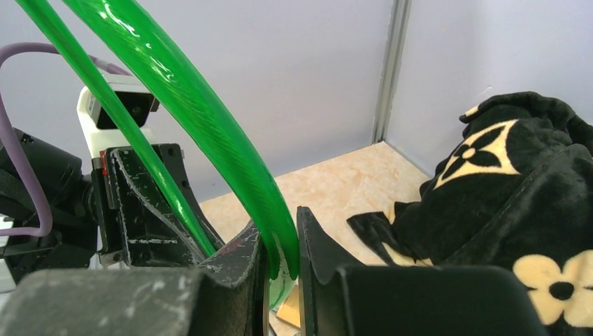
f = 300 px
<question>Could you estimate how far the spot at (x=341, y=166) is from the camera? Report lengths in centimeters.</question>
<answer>I'd say 81.6 centimeters.</answer>
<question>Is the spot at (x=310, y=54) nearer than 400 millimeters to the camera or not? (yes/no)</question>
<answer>no</answer>
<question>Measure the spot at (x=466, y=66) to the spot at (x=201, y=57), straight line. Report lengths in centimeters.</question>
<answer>Just about 54.4 centimeters.</answer>
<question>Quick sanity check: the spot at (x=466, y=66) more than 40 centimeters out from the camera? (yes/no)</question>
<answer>yes</answer>
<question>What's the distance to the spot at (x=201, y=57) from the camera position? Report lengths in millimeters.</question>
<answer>Roughly 586 millimeters.</answer>
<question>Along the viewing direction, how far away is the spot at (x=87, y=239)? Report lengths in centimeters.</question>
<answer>It's roughly 30.2 centimeters from the lens.</answer>
